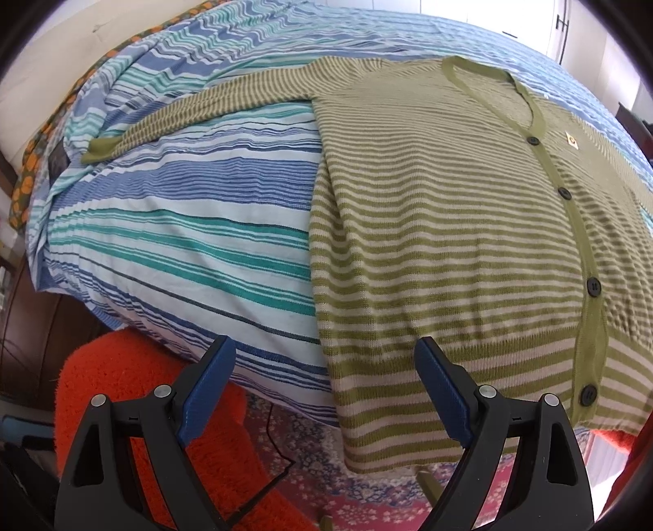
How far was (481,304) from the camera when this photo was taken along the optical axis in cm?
11.5

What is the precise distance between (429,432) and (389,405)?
0.109ft

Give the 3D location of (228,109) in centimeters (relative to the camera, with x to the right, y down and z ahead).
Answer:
(-12.1, -20.4, 25.7)

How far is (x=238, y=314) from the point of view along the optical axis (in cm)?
13.6

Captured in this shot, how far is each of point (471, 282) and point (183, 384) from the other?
0.465ft

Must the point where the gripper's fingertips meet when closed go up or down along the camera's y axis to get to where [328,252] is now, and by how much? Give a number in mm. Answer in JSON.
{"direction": "up", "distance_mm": 44}

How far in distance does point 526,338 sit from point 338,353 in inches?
4.29

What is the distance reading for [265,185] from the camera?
17.0 centimetres

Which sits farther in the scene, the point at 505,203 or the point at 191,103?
the point at 191,103

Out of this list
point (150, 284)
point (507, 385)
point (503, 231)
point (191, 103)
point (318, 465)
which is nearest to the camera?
point (507, 385)

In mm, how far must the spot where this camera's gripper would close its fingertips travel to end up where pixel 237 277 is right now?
60

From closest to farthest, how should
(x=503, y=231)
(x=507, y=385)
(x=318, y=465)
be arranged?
(x=507, y=385), (x=503, y=231), (x=318, y=465)

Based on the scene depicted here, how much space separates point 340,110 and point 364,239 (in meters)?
0.154

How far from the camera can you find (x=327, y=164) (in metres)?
0.165

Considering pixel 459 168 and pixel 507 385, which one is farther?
pixel 459 168

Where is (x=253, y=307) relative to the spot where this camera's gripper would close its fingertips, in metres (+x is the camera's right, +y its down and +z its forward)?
(-0.039, -0.014, 0.005)

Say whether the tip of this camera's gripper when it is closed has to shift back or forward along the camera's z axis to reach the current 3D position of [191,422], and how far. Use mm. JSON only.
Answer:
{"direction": "back", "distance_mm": 71}

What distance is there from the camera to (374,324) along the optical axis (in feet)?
0.398

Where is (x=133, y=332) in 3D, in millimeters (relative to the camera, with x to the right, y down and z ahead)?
(-194, 64, 198)

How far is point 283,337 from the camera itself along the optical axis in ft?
0.426

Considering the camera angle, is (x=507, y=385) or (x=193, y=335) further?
(x=193, y=335)

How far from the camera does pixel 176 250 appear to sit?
154 mm

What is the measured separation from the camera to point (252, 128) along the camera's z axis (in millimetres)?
227

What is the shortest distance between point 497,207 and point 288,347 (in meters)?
0.160

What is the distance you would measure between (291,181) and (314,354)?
0.116 meters

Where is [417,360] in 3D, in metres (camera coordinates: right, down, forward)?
(0.042, 0.040, 0.101)

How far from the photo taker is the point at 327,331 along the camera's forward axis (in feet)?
0.404
